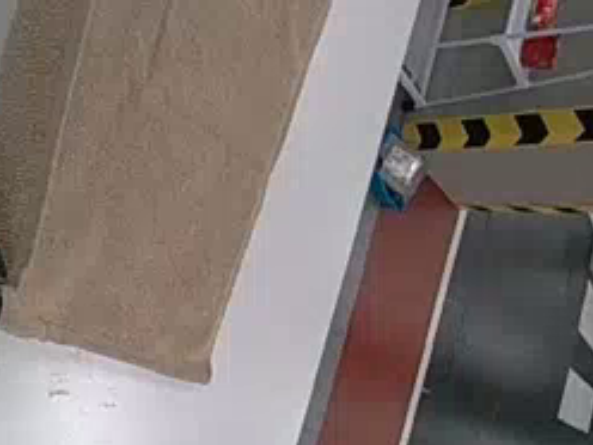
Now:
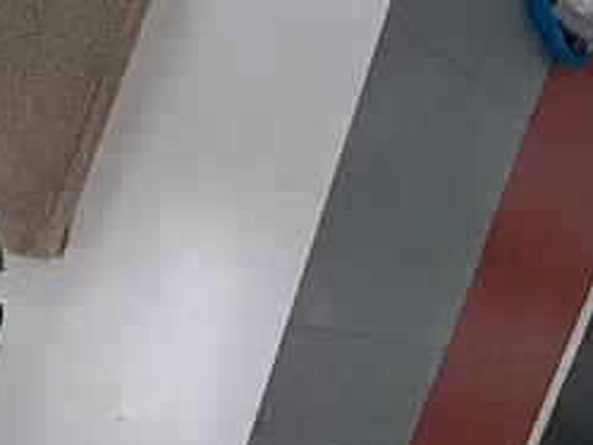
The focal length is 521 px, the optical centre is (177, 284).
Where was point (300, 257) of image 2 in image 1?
[309, 377]
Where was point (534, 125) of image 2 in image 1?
[373, 250]
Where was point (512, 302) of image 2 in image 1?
[365, 389]
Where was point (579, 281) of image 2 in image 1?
[409, 370]
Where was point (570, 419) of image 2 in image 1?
out of view
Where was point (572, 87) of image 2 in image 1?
[395, 223]
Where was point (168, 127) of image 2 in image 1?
[258, 307]
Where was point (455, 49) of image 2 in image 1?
hidden
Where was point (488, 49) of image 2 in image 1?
hidden
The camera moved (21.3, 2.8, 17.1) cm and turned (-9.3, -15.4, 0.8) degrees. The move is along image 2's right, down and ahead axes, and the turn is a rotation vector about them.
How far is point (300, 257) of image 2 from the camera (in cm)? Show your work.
In image 1: (309, 377)
Lens distortion: small
With the camera's turn undone = (309, 377) rotated by (9.3, 15.4, -0.8) degrees = (471, 294)
Disparity in x = 471 - 300 = 171 px
Pixels from centre = 471 - 177 = 294 px
Depth = (focal length · move right - pixels from centre · move ahead) / disparity = (521 · 21.3 - 294 · 17.1) / 171 = (11097.3 - 5027.4) / 171 = 6069.9 / 171 = 35.5 cm
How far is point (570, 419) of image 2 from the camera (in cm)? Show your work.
In image 1: out of view, so can't triangulate
Depth by eye ≈ 246.5 cm
